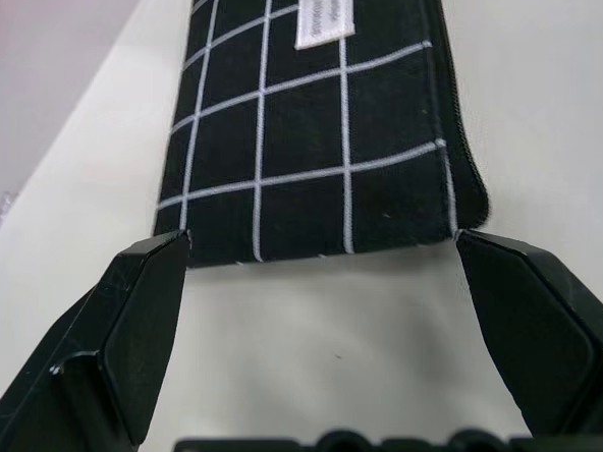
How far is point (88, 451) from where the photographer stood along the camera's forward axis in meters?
0.062

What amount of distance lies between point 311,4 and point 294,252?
0.353ft

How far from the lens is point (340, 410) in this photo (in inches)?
4.85

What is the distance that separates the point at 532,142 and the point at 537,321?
0.250ft

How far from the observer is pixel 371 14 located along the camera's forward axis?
0.495 ft

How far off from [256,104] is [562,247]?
0.119m

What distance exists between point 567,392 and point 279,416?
8.9 cm

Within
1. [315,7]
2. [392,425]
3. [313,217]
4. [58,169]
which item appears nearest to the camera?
[392,425]

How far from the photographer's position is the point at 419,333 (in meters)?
0.121

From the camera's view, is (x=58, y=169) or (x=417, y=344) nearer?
(x=417, y=344)

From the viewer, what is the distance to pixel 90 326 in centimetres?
6.2

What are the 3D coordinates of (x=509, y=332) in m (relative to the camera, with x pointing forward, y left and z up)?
(0.082, -0.042, -0.022)

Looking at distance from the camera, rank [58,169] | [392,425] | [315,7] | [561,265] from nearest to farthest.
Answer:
[561,265] < [392,425] < [315,7] < [58,169]

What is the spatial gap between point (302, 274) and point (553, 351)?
0.088m

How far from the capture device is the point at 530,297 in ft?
0.246

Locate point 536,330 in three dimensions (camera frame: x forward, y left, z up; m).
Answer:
(0.073, -0.042, -0.019)

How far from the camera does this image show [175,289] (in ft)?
0.310

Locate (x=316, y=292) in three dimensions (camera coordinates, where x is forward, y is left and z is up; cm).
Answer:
(14.1, -0.5, -2.3)

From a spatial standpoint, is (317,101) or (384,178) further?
(317,101)

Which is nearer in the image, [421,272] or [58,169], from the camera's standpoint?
[421,272]

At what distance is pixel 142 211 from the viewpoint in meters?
0.202

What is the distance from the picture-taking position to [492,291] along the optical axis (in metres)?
0.088
